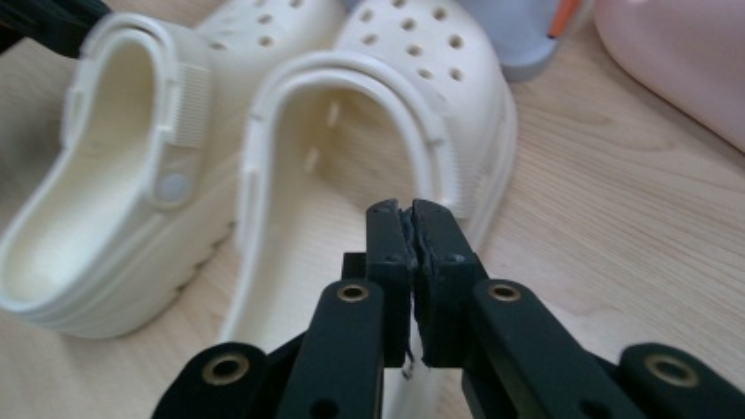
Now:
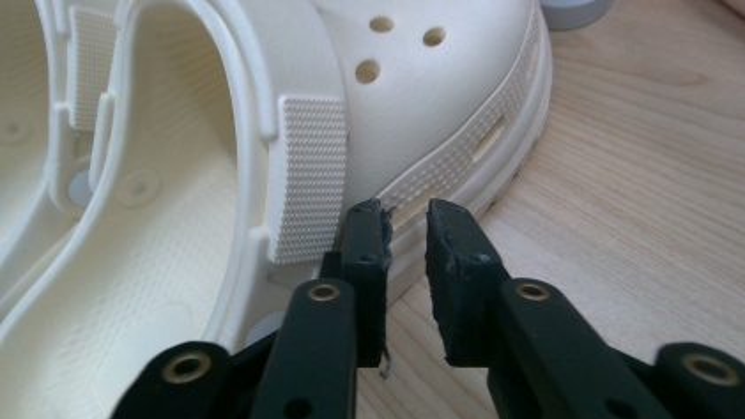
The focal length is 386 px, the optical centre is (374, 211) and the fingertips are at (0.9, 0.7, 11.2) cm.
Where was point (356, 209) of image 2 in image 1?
[374, 209]
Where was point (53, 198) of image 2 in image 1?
[148, 194]
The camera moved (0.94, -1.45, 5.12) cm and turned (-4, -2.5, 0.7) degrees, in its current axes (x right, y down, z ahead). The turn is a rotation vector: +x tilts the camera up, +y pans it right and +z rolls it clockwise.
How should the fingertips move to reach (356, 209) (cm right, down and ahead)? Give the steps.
Match in image 1: (374, 209)
Lens distortion: small
Corrected for the turn = (374, 209) rotated by (4, 2.5, -0.7) degrees = (391, 182)
Shift in x = 391 - 356 = 35 px
Pixels from centre = 391 - 374 = 17 px
Depth = (focal length × move right - pixels from centre × move ahead) / shift = (386 × 0.94 - 17 × 5.12) / 35 = (362.84 - 87.04) / 35 = 275.8 / 35 = 7.9 cm
Right of the camera = (x - centre x) × depth / focal length = (356 - 374) × 7.9 / 386 = -0.4 cm
Down from the camera = (y - centre y) × depth / focal length = (209 - 211) × 7.9 / 386 = 0.0 cm
From the fingertips = (right, down, depth) - fingertips = (-0.4, 0.0, 7.9) - (0.9, 0.7, 11.2) = (-1.3, -0.7, -3.3) cm
Would closing now pinch that exact spot? maybe
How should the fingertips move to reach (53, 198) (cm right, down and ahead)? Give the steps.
Match in image 1: (148, 194)
Lens distortion: small
Corrected for the turn = (148, 194) rotated by (4, 2.5, -0.7) degrees = (169, 170)
Shift in x = 169 - 53 = 116 px
Pixels from centre = 169 - 374 = -205 px
Depth = (focal length × move right - pixels from centre × move ahead) / shift = (386 × 0.94 - (-205) × 5.12) / 116 = (362.84 - (-1049.6)) / 116 = 1412.44 / 116 = 12.2 cm
Right of the camera = (x - centre x) × depth / focal length = (53 - 374) × 12.2 / 386 = -10.1 cm
Down from the camera = (y - centre y) × depth / focal length = (198 - 211) × 12.2 / 386 = -0.4 cm
From the fingertips = (right, down, depth) - fingertips = (-10.1, -0.4, 12.2) - (0.9, 0.7, 11.2) = (-11.0, -1.1, 1.0) cm
Would closing now pinch that exact spot? no
